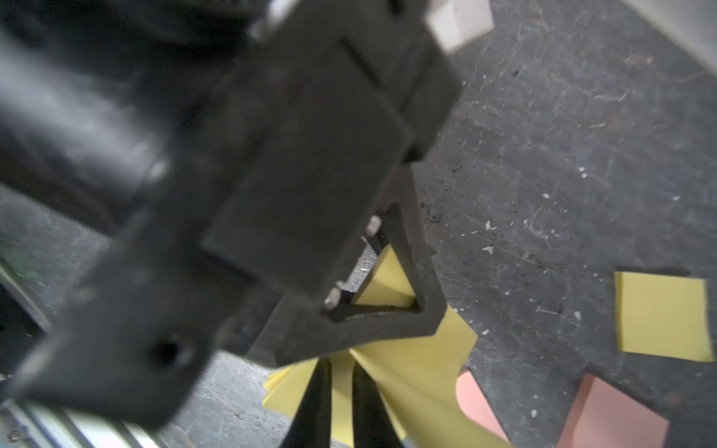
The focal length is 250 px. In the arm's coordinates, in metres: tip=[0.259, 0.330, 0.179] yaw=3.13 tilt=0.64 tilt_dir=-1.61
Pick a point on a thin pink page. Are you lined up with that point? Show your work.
Thin pink page: at (474, 405)
Spot straight below the gripper: (343, 307)
Error right in the picture ≈ 0.131 m
Error up in the picture ≈ -0.087 m
Picture right, in the arm's axes = (cos(yaw), sin(yaw)) = (cos(3.13), sin(3.13)) = (-1.000, 0.012)
Picture up, in the arm's axes = (-sin(yaw), cos(yaw)) = (-0.012, -1.000)
Move = error right × picture right + error up × picture up = 0.131 × (-1.000, 0.012) + (-0.087) × (-0.012, -1.000) = (-0.130, 0.089) m
New position = tip + move = (0.259, 0.330) + (-0.130, 0.089) = (0.129, 0.419) m
Distance to move = √((-0.130)² + 0.089²) = 0.158 m
Lined up (within 0.02 m)? 0.158 ≥ 0.02, so no
